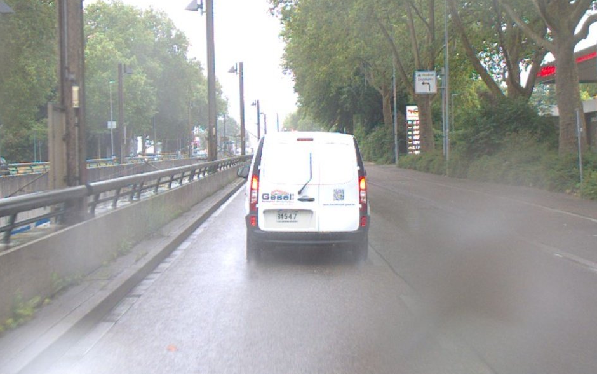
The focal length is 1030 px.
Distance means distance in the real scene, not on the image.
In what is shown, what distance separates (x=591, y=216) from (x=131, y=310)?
13705mm

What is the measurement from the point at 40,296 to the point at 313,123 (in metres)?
5.48

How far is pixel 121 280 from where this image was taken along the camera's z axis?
37.7 feet

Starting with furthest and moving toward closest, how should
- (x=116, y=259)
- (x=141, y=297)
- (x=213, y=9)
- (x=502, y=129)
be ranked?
(x=502, y=129)
(x=213, y=9)
(x=116, y=259)
(x=141, y=297)

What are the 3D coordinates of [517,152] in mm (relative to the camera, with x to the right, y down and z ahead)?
(8317, -1248, 38969)

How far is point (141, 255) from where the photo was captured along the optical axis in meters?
13.5

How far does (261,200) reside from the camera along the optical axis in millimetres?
13656

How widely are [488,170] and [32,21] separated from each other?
40329 millimetres

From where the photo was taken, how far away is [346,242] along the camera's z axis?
538 inches

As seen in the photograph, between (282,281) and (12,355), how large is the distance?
257 inches

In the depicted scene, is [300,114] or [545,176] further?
[545,176]

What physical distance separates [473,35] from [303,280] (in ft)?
180

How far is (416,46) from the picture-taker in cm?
7089

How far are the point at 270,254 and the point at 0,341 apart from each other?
6.70 meters

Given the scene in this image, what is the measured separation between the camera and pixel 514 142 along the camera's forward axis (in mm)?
41745

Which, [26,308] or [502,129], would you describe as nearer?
[26,308]

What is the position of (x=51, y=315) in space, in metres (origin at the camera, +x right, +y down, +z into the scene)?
(-2.17, 1.08, 9.05)

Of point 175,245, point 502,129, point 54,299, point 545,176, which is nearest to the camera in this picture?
point 54,299

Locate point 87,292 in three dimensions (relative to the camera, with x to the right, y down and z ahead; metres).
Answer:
(-2.16, 1.03, 10.57)

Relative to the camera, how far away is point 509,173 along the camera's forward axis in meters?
37.1

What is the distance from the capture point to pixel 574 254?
1565 centimetres

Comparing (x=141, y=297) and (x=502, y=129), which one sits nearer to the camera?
(x=141, y=297)

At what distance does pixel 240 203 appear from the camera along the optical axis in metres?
13.6
